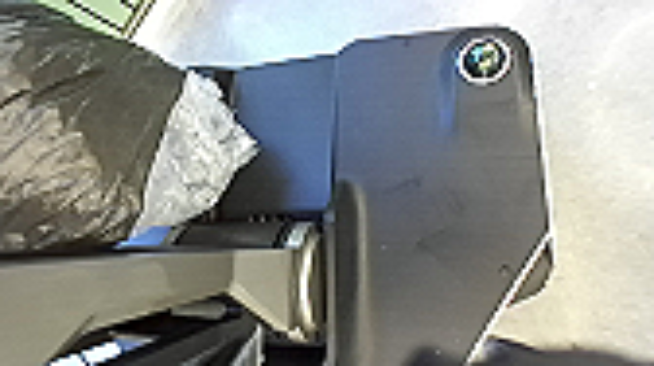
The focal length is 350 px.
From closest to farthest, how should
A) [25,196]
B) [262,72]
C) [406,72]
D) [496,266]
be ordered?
[25,196], [496,266], [406,72], [262,72]

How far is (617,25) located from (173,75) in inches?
27.22

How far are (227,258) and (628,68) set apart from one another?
0.677 m

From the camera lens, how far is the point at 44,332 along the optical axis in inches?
6.66

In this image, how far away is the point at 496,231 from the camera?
0.371 metres

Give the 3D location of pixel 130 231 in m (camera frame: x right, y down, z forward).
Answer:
(-0.161, 0.040, 0.289)

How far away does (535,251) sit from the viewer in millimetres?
358

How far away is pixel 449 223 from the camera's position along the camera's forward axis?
383mm

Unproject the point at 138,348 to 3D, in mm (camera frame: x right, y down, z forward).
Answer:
(-124, 110, 233)

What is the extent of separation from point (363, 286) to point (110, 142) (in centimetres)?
28.0

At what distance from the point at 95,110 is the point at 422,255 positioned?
330 millimetres

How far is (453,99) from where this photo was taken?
407mm

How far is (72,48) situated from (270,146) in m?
0.267

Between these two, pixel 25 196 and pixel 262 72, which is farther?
pixel 262 72

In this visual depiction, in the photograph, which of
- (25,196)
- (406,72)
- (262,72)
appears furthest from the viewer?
(262,72)

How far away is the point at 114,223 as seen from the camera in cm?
27.5

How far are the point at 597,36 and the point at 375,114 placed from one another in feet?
1.489

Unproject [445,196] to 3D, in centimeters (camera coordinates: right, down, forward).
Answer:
(13.3, 1.5, 39.2)

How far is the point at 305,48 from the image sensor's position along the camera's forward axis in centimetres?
81.6

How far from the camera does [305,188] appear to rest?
47.0 cm

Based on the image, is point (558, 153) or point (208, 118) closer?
point (208, 118)

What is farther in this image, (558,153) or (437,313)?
(558,153)

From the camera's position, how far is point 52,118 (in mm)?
249
